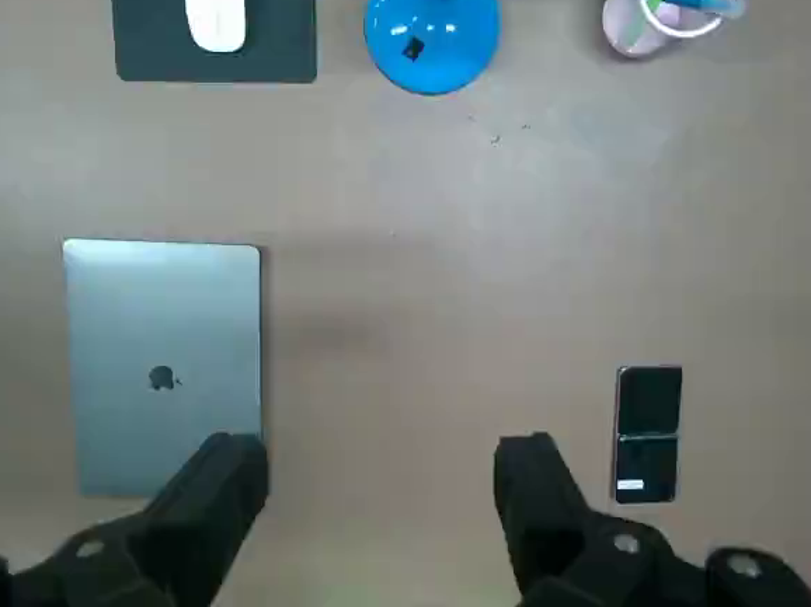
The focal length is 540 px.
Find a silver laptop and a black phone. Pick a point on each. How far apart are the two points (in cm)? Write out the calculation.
Silver laptop: pixel (164, 313), depth: about 59.0 cm
Black phone: pixel (647, 400), depth: about 62.8 cm
Gap across the image: about 55.3 cm
Depth gap = 62.8 - 59.0 = 3.8 cm
Distance = sqrt(gap across the image^2 + depth gap^2) = sqrt(55.3^2 + 3.8^2) = 55.4 cm
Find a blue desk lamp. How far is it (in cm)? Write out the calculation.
Pixel: (432, 11)
Edge pixels: (363, 30), (497, 2)
Size in the image = sqrt((497 - 363)^2 + (30 - 2)^2) = 137 px
Real size: about 13.8 cm
Depth = focal length * real size / size in the image = 540 * 13.8 / 137 = 54.4 cm
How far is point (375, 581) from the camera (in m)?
0.656
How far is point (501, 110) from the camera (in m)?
0.575
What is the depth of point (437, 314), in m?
0.608
